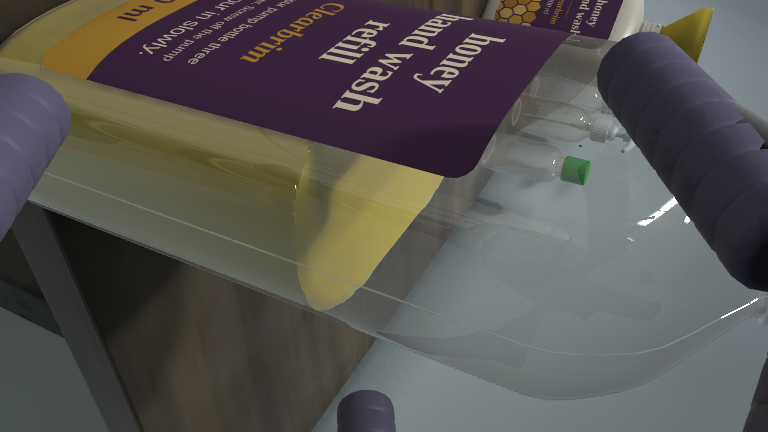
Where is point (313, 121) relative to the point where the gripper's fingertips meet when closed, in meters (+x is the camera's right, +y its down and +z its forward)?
(-0.007, -0.019, 0.003)

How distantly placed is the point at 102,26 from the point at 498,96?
10.3cm

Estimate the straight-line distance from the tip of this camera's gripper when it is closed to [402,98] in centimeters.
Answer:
2.7

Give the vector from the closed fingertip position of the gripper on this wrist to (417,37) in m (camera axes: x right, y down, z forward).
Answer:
(0.015, -0.042, 0.026)

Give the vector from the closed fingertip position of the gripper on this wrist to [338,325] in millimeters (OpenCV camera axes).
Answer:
(-21, 67, 285)

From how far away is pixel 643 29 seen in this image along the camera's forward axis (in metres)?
0.450

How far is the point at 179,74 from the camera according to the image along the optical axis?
0.149m

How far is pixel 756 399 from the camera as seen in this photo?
0.064 metres

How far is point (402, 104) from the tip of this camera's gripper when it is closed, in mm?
25

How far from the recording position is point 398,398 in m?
0.459

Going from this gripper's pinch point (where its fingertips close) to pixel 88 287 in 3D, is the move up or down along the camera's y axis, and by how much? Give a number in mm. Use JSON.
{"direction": "down", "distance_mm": 23}

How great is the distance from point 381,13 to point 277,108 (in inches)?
1.90

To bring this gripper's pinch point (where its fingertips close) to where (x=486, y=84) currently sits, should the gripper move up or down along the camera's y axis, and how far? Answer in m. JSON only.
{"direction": "up", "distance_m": 0.027}

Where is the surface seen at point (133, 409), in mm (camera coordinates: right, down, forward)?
(-98, 76, 263)

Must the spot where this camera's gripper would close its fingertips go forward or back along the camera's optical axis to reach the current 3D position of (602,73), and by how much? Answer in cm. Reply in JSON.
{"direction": "back", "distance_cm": 2.1}

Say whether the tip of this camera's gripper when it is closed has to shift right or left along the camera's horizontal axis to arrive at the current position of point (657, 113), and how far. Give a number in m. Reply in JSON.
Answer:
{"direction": "right", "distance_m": 0.045}

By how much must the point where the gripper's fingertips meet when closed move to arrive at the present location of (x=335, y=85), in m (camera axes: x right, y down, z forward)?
(-0.003, -0.028, 0.010)

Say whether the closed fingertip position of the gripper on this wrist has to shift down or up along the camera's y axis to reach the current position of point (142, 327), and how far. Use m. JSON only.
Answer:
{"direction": "down", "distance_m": 0.042}

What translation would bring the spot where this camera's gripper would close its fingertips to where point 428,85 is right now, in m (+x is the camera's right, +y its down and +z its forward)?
(0.016, -0.027, 0.007)
